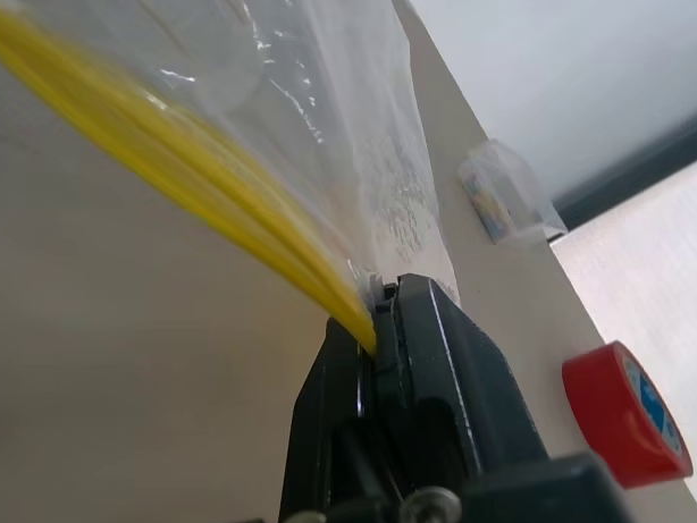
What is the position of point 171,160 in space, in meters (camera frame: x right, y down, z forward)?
(-0.030, -0.017, 0.076)

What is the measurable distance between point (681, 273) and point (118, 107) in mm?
907

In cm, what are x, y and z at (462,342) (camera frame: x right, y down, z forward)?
(1.7, 1.2, 6.6)

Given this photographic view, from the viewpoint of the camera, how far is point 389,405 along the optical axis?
63 mm

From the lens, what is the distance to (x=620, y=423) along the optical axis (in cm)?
32.8

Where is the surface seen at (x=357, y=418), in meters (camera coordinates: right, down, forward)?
(0.001, 0.021, 0.061)

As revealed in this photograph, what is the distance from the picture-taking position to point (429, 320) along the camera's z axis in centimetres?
6.9

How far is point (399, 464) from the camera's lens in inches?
2.52

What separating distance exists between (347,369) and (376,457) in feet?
0.043

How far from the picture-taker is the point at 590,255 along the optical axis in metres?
0.820

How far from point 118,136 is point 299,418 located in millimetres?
54

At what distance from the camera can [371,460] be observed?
6.2 centimetres

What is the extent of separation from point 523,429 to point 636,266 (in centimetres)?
87.6

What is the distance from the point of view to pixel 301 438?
6.3 centimetres

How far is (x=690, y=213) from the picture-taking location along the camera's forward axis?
2.463 feet

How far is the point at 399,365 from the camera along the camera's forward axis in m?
0.066
